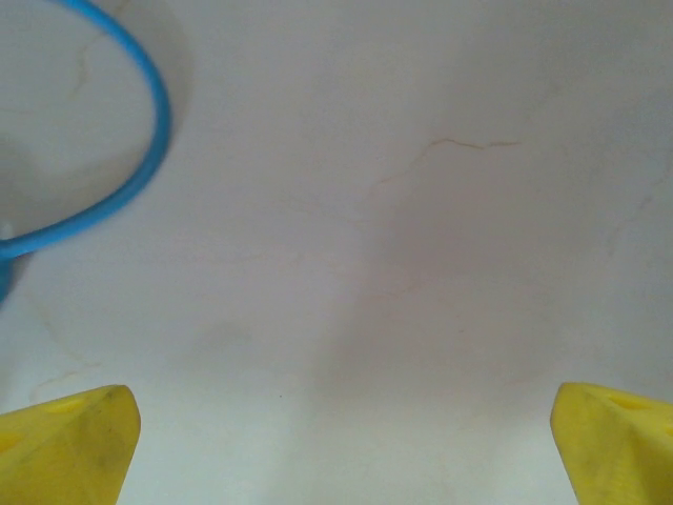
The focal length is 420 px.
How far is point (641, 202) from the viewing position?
323 mm

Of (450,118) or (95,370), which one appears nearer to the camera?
(95,370)

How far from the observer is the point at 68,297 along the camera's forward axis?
208 mm

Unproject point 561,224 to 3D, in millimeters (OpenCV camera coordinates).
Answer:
(162, -20, 298)

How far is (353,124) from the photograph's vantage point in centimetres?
27.0

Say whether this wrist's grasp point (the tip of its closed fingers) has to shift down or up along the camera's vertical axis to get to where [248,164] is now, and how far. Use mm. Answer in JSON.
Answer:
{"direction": "up", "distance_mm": 87}

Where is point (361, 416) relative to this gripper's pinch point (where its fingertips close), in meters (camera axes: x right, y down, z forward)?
(0.012, 0.058, 0.140)

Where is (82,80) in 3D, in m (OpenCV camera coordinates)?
(-0.142, -0.096, 0.229)

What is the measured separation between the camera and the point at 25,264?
8.08 inches

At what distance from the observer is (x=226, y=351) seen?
0.22 meters

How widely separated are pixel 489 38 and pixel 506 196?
0.418 ft

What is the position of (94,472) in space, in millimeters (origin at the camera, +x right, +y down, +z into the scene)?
(-47, 43, 79)

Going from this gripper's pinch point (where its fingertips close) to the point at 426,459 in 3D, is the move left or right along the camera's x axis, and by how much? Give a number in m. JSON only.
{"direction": "right", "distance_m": 0.050}

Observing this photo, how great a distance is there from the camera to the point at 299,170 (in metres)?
0.25

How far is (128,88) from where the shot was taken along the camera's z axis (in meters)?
0.23

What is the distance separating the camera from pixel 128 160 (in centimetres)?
22.7

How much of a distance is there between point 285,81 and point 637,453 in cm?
25.5

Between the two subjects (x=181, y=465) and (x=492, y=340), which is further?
(x=492, y=340)

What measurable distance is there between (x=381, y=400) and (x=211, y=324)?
10.5cm

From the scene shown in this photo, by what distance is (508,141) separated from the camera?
0.30 metres

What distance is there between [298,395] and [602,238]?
249mm

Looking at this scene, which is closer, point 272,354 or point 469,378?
point 272,354

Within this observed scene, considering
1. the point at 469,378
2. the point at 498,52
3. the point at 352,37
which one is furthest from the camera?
the point at 498,52

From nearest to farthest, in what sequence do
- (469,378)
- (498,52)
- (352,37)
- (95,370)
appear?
1. (95,370)
2. (469,378)
3. (352,37)
4. (498,52)

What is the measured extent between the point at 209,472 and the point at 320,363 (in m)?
0.08

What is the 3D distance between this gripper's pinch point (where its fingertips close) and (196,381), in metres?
0.15

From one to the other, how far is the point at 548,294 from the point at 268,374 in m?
0.20
